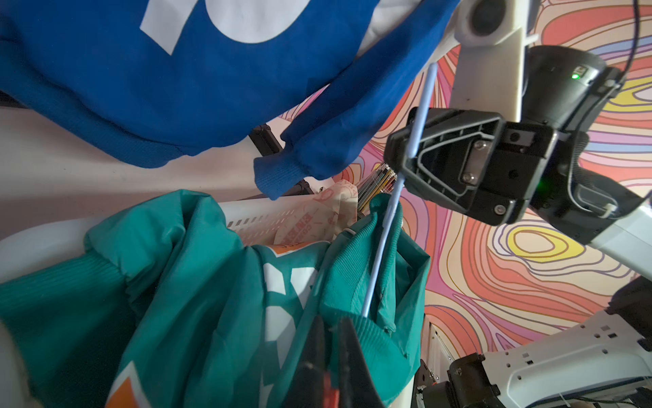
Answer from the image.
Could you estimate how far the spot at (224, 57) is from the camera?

~16.0 cm

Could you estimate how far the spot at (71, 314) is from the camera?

~10.6 cm

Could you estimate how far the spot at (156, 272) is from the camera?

~13.3 cm

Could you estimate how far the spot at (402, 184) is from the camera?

~14.6 cm

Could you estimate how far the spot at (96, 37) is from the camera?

~13.2 cm

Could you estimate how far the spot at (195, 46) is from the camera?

~15.2 cm

